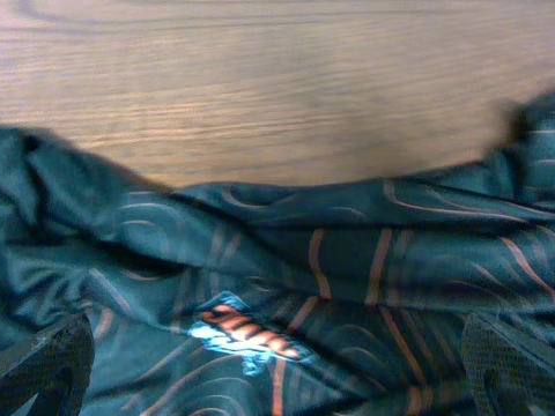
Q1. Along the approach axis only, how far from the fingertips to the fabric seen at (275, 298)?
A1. about 12.4 cm

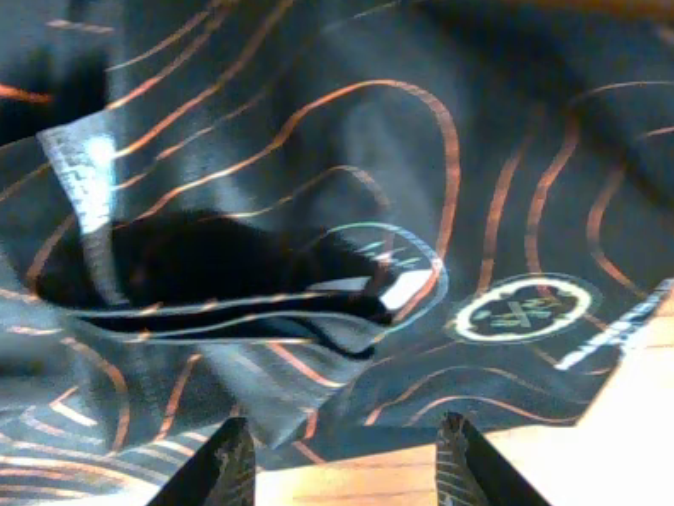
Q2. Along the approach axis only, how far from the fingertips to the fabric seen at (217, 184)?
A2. about 5.8 cm

